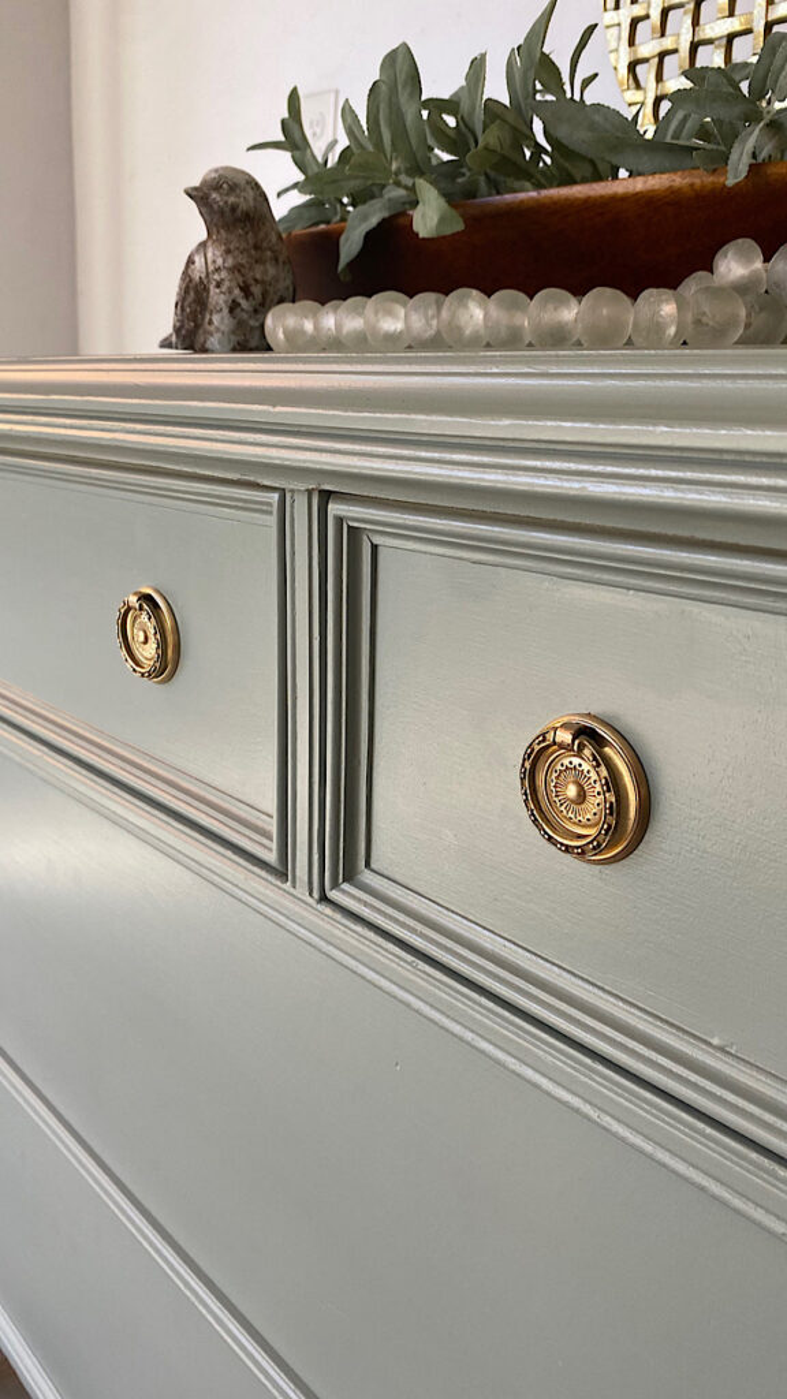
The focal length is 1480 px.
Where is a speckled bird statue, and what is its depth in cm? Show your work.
Location: (230, 269)
Edges: (217, 353), (245, 171)
Size in pixels = √((245 - 217)² + (353 - 171)²) = 184 px
Real size ≈ 9.5 cm
Depth = focal length · real size / size in pixels = 1480 · 9.5 / 184 = 76.4 cm
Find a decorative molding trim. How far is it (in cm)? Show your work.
Location: (305, 687)
Edges: (305, 491), (305, 891)
Size in pixels = 891 - 491 = 400 px
Real size ≈ 17.3 cm
Depth = focal length · real size / size in pixels = 1480 · 17.3 / 400 = 64.0 cm
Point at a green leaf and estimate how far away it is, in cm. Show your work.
Location: (610, 137)
Edges: (537, 109), (687, 165)
Size in pixels = √((687 - 537)² + (165 - 109)²) = 160 px
Real size ≈ 7.4 cm
Depth = focal length · real size / size in pixels = 1480 · 7.4 / 160 = 68.5 cm
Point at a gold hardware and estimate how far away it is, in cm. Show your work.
Location: (585, 790)
Edges: (554, 719), (618, 860)
Size in pixels = √((618 - 554)² + (860 - 719)²) = 155 px
Real size ≈ 5.5 cm
Depth = focal length · real size / size in pixels = 1480 · 5.5 / 155 = 52.5 cm
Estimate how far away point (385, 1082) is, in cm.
63.6
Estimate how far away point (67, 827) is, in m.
0.851
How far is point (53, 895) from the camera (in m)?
0.869
